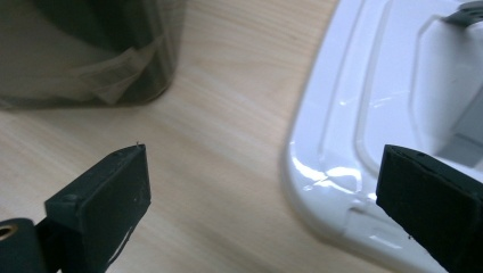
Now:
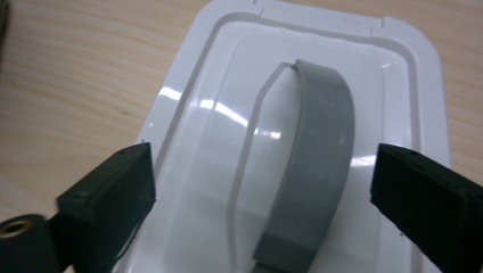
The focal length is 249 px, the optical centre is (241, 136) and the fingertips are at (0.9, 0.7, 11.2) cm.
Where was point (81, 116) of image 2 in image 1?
[258, 36]
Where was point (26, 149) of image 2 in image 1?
[215, 52]
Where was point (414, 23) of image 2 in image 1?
out of view
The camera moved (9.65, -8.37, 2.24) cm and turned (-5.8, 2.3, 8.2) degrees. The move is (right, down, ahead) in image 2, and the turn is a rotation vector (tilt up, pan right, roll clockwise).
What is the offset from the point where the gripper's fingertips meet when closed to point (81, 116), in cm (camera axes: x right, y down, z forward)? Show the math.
Match in image 1: (258, 36)
Lens distortion: small
Without the rotation = (258, 36) rotated by (5.8, -2.3, -8.2) degrees = (232, 5)
Parallax in x = 232 - 81 = 151 px
Pixels from centre = 232 - 241 = -9 px
Depth = (focal length * move right - pixels from centre * move ahead) / parallax = (249 * 9.65 - (-9) * 2.24) / 151 = (2402.85 - (-20.16)) / 151 = 2423.01 / 151 = 16.0 cm
Right of the camera = (x - centre x) * depth / focal length = (81 - 241) * 16.0 / 249 = -10.3 cm
Down from the camera = (y - centre y) * depth / focal length = (116 - 136) * 16.0 / 249 = -1.3 cm
From the fingertips = (right, down, depth) - fingertips = (-10.3, -1.3, 16.0) - (0.9, 0.7, 11.2) = (-11.2, -2.0, 4.8) cm
Would the fingertips close on that exact spot? no
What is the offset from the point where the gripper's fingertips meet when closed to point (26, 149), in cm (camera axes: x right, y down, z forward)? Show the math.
Match in image 1: (215, 52)
Lens distortion: small
Without the rotation = (215, 52) rotated by (5.8, -2.3, -8.2) degrees = (189, 28)
Parallax in x = 189 - 26 = 163 px
Pixels from centre = 189 - 241 = -52 px
Depth = (focal length * move right - pixels from centre * move ahead) / parallax = (249 * 9.65 - (-52) * 2.24) / 163 = (2402.85 - (-116.48)) / 163 = 2519.33 / 163 = 15.5 cm
Right of the camera = (x - centre x) * depth / focal length = (26 - 241) * 15.5 / 249 = -13.4 cm
Down from the camera = (y - centre y) * depth / focal length = (149 - 136) * 15.5 / 249 = 0.8 cm
From the fingertips = (right, down, depth) - fingertips = (-13.4, 0.8, 15.5) - (0.9, 0.7, 11.2) = (-14.3, 0.1, 4.3) cm
Would the fingertips close on that exact spot? no
